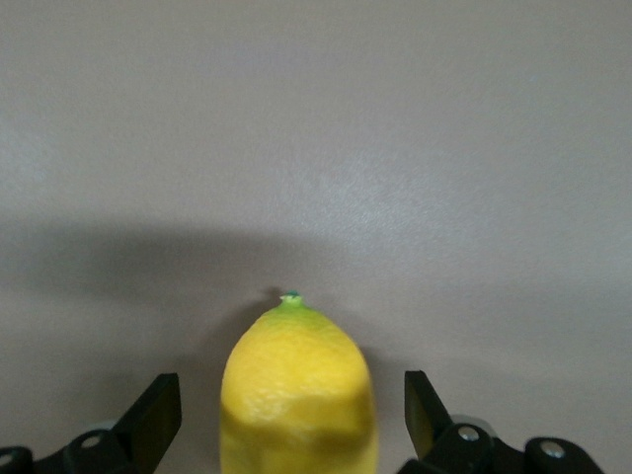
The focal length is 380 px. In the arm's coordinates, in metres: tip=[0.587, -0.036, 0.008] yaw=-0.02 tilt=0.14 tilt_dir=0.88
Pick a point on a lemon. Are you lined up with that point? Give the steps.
Lemon: pixel (298, 390)
Going straight down, the gripper lands at: (293, 377)
Error right in the picture ≈ 0.001 m
Error up in the picture ≈ 0.011 m (as if seen from straight overhead; perspective puts the point's pixel below the landing spot)
Picture right, in the arm's axes = (cos(yaw), sin(yaw)) = (cos(-0.02), sin(-0.02)) = (1.000, -0.020)
Picture up, in the arm's axes = (-sin(yaw), cos(yaw)) = (0.020, 1.000)
Move = error right × picture right + error up × picture up = 0.001 × (1.000, -0.020) + 0.011 × (0.020, 1.000) = (0.001, 0.011) m
Goal = tip + move = (0.587, -0.036) + (0.001, 0.011) = (0.588, -0.025) m
Distance to move = √(0.001² + 0.011²) = 0.011 m
Lined up (within 0.02 m)? 0.011 < 0.02, so yes
